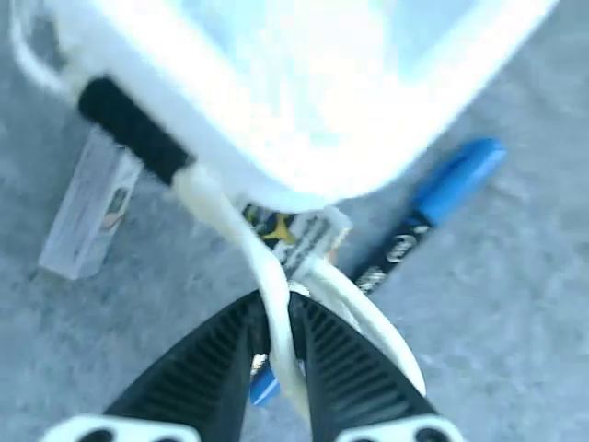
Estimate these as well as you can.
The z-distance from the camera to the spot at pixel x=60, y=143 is 16.2 centimetres.
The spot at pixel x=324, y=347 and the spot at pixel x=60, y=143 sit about 13.2 centimetres from each other.
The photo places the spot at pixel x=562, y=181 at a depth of 17.5 centimetres.
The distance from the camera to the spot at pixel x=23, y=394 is 16.8 centimetres.
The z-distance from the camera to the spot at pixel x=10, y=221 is 16.3 centimetres.
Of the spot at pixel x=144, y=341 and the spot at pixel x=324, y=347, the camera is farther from the spot at pixel x=144, y=341.
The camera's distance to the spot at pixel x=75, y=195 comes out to 15.0 centimetres.
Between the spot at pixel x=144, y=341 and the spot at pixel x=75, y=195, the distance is 6.3 centimetres.
